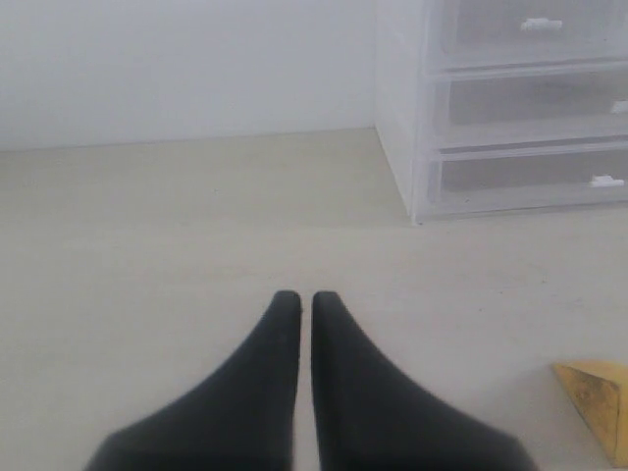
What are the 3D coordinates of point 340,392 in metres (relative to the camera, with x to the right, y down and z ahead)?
(0.004, 0.026, 0.072)

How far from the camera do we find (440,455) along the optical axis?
5.2cm

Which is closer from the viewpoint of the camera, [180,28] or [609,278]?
[609,278]

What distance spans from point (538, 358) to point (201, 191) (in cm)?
38.6

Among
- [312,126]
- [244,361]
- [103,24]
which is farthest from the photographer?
[312,126]

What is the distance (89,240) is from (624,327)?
479 mm

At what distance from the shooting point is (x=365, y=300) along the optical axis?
39.8 centimetres

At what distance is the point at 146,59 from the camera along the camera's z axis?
2.037 ft

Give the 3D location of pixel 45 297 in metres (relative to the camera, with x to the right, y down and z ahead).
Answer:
(-0.233, 0.073, 0.426)

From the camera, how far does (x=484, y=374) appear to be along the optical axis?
0.33 meters

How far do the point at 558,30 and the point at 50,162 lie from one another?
0.62 metres

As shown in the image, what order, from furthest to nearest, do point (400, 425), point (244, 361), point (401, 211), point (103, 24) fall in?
point (103, 24) > point (401, 211) > point (244, 361) > point (400, 425)

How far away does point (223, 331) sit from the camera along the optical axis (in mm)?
379

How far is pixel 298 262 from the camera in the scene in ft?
1.46

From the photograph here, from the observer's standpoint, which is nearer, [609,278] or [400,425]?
[400,425]

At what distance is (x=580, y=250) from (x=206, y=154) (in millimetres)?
452

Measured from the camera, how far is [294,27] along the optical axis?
23.87 inches

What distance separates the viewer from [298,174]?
58.6 cm

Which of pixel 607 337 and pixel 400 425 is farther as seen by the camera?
pixel 607 337

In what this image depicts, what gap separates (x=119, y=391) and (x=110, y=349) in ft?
0.14

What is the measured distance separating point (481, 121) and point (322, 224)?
180 mm

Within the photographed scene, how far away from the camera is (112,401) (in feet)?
1.09

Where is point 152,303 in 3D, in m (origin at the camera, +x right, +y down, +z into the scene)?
(-0.135, 0.076, 0.411)
